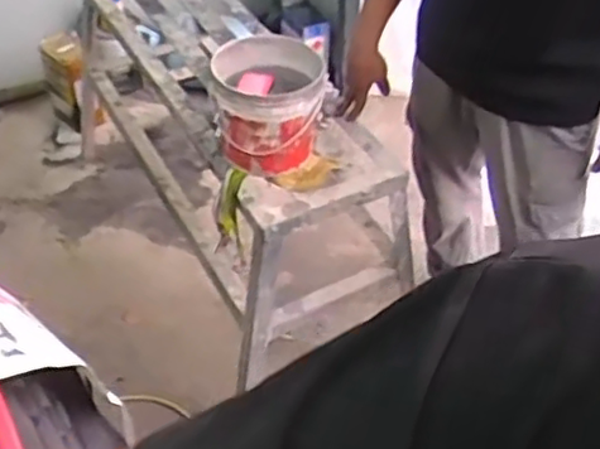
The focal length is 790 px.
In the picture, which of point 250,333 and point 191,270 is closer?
point 250,333

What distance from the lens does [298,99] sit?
128.1 centimetres

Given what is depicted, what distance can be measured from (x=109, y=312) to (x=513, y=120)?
3.864 ft

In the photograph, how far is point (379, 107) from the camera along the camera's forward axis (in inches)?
105.01

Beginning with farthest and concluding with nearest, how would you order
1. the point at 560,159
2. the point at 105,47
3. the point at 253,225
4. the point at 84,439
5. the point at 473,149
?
the point at 105,47 > the point at 473,149 > the point at 253,225 > the point at 560,159 > the point at 84,439

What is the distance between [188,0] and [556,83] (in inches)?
38.87

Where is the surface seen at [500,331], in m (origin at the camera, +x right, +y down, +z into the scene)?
(0.057, 0.030, 0.224)

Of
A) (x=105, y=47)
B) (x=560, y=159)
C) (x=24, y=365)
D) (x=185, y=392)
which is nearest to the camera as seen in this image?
(x=24, y=365)

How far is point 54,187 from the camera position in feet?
7.850

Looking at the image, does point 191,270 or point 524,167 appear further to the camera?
point 191,270

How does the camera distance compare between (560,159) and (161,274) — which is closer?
(560,159)

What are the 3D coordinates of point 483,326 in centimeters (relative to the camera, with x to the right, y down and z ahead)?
(5.3, 2.9, 22.7)

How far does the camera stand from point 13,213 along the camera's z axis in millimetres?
2235

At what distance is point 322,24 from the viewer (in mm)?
2250

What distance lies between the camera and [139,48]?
5.591 ft

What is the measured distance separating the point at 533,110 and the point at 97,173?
4.726ft

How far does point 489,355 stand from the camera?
0.728 ft

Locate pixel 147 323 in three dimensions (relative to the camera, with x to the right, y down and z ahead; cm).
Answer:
(-37.8, 24.6, 197.2)

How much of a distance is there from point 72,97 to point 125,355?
2.903 feet

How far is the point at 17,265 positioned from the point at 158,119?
2.031ft

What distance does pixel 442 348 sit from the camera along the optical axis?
0.231m

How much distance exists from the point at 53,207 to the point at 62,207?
2.5cm

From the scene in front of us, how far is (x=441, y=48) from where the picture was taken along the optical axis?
127.8 centimetres
